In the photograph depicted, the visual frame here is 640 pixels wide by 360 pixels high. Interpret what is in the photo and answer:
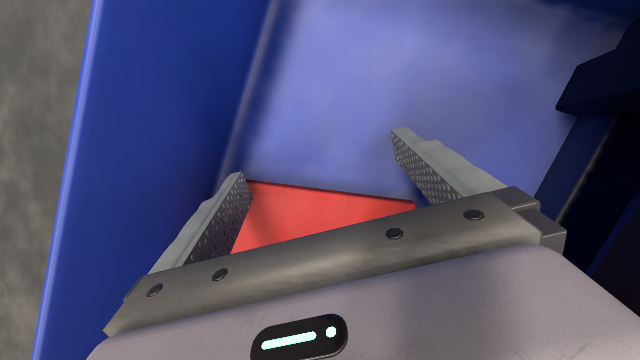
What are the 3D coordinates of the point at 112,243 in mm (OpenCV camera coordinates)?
(-110, 34, 133)

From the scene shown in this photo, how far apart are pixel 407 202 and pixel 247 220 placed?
12.2 centimetres

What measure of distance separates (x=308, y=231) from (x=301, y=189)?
33mm

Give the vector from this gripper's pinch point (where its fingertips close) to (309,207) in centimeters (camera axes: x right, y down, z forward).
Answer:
(-0.7, 3.1, 0.4)

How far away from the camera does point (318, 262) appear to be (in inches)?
2.59

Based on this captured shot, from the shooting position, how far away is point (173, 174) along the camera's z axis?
0.520ft

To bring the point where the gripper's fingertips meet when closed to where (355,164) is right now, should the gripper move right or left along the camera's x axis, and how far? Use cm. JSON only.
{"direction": "right", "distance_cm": 2.8}

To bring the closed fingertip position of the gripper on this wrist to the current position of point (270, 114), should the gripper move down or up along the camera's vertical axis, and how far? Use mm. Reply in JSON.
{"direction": "up", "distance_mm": 41}

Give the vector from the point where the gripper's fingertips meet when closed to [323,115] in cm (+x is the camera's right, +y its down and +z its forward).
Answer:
(0.4, -3.8, 0.6)

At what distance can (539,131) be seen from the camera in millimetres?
169

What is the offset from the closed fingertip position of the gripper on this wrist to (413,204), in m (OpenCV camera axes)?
(0.066, 0.028, -0.009)

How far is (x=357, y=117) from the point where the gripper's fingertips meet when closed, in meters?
0.046

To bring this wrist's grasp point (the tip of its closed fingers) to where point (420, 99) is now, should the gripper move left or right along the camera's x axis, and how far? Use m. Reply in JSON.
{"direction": "right", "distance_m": 0.072}

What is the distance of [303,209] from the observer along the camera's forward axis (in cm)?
19.0

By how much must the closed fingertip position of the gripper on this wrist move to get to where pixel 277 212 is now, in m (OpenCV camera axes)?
(-0.032, 0.036, 0.009)

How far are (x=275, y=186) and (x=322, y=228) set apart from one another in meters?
0.048

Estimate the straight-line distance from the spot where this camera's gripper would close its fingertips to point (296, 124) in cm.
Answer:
3.8

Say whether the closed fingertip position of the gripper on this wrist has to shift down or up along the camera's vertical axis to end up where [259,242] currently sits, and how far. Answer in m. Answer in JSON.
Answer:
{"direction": "down", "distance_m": 0.060}

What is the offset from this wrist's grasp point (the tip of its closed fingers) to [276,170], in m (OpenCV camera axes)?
(-0.034, 0.003, 0.018)

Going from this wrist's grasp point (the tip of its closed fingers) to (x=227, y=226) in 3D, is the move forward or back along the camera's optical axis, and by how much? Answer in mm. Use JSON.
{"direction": "back", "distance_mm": 42}
